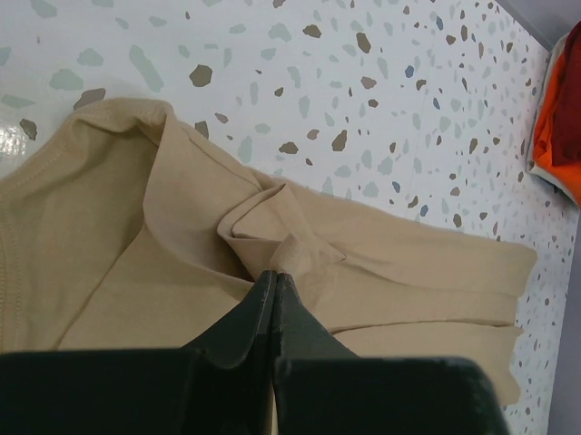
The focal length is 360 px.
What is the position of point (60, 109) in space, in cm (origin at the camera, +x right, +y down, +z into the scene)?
(-14.5, -6.9, 21.5)

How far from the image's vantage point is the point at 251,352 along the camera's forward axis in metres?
0.071

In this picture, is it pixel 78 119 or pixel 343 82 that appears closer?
pixel 78 119

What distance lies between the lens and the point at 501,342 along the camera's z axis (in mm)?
522

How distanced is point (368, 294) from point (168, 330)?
0.206 m

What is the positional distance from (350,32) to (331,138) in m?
0.105

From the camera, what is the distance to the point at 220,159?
264 mm

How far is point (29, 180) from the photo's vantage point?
7.98 inches

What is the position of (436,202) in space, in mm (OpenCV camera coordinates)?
(170, -22, 428)

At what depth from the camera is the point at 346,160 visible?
1.130 ft

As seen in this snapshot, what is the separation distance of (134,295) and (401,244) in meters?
0.275

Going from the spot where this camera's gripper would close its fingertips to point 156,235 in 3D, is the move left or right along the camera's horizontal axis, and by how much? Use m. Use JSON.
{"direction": "left", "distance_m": 0.085}

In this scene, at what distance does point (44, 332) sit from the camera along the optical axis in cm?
21.8

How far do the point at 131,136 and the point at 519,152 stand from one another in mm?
540

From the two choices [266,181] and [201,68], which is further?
[266,181]

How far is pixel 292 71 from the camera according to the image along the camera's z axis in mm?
304

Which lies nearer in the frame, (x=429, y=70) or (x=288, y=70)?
(x=288, y=70)

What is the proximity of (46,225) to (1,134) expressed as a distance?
2.22 inches

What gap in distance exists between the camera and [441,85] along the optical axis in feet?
1.366

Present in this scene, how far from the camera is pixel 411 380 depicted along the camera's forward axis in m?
0.032

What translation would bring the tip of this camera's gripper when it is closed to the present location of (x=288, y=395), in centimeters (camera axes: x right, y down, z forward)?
(0.7, -0.9, -11.6)

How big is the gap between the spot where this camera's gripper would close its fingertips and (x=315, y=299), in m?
0.193

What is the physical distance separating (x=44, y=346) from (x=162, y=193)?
12.0 cm

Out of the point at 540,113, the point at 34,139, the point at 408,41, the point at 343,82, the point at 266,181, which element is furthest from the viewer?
the point at 540,113

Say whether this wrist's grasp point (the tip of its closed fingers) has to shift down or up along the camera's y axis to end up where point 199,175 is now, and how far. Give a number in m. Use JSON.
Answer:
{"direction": "up", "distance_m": 0.057}

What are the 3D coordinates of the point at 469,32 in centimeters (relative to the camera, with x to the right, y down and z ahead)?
(21.7, -23.6, 43.9)

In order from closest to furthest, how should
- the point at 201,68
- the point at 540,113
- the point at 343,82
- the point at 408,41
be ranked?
the point at 201,68 < the point at 343,82 < the point at 408,41 < the point at 540,113
